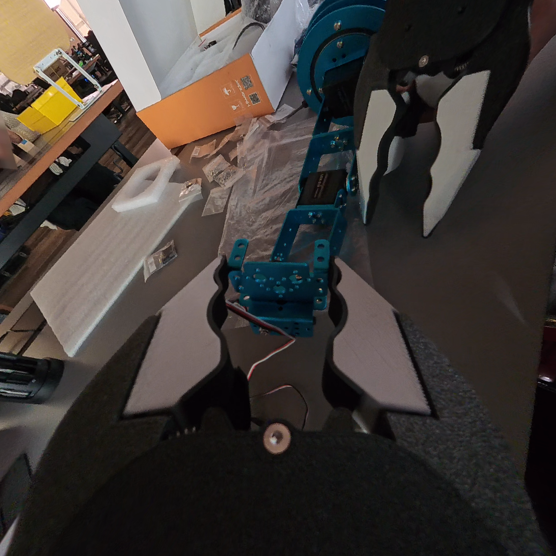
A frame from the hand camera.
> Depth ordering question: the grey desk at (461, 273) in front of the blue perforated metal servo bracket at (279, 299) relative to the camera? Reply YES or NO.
NO
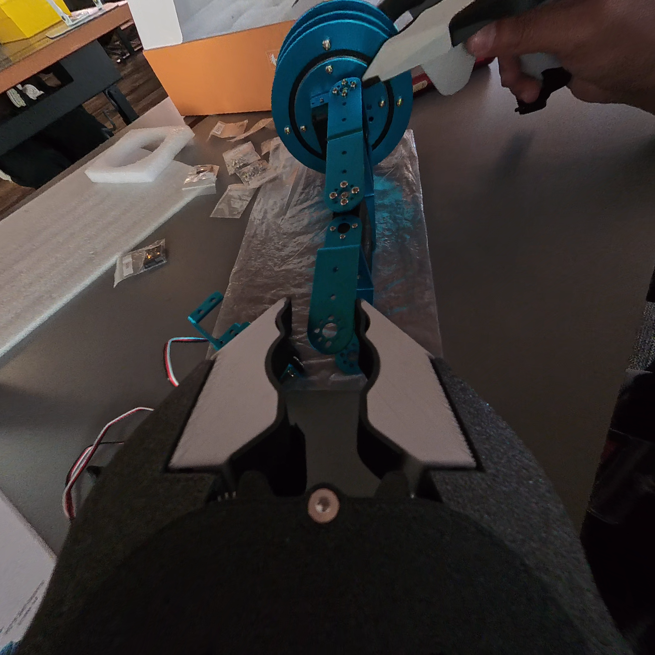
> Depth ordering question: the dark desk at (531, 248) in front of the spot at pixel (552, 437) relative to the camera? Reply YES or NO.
NO
